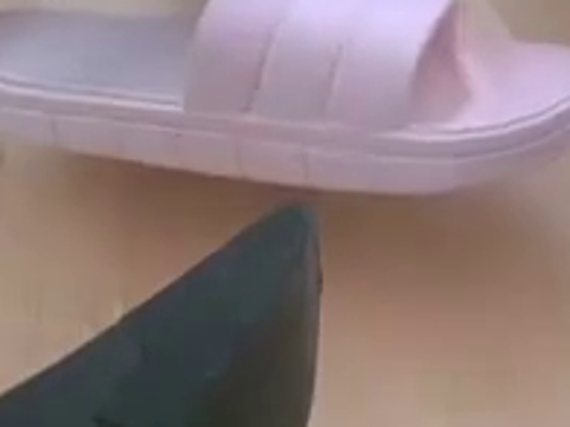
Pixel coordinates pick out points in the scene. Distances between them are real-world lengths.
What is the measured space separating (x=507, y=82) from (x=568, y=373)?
9.5cm

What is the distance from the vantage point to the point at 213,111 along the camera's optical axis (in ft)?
0.995

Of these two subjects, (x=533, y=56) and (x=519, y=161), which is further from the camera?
(x=533, y=56)

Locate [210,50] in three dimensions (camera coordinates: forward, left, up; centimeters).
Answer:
(29.8, 2.2, 5.1)

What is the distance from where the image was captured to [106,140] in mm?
322

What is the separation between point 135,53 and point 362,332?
0.412 feet

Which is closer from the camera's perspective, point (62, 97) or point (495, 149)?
point (495, 149)

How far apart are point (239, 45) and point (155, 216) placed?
0.326 ft

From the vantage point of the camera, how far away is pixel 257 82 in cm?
29.7

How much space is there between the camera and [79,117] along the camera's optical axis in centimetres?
32.2

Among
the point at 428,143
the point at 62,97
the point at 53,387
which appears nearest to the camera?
the point at 53,387

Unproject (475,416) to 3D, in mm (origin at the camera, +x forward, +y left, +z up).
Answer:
(290, -58, -61)

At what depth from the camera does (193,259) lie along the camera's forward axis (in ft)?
1.159

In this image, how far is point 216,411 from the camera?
6.6 centimetres

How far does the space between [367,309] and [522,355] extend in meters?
0.054

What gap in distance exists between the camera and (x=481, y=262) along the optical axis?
33.9 centimetres

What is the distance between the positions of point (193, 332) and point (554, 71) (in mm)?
262

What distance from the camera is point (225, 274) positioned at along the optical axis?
0.279 ft

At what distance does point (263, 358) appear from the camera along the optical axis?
7.7cm

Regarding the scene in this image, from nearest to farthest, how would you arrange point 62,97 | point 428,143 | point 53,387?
point 53,387 → point 428,143 → point 62,97

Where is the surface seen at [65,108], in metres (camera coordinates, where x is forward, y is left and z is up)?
(0.322, 0.071, 0.035)

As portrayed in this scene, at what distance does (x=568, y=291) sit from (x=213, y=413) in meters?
0.278

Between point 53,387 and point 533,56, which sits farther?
point 533,56
